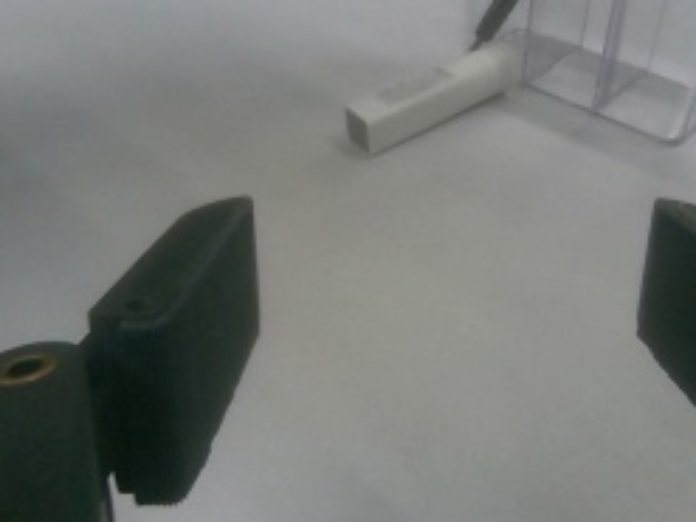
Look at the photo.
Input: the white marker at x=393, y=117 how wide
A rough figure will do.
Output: About 21 mm.
